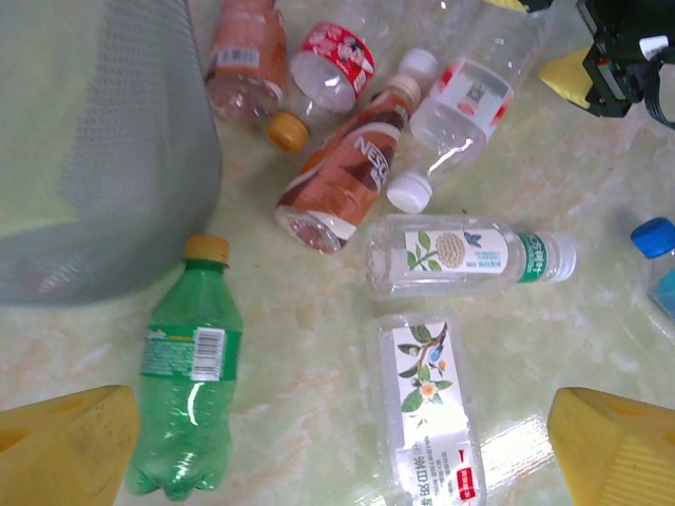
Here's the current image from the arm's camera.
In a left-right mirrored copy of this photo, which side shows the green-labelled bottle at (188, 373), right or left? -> right
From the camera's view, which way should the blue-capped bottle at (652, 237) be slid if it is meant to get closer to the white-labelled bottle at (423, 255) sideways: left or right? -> left
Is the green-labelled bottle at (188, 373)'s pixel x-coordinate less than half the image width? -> yes
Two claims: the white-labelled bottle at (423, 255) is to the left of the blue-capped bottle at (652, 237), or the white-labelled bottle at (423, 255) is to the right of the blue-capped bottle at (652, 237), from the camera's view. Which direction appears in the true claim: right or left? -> left
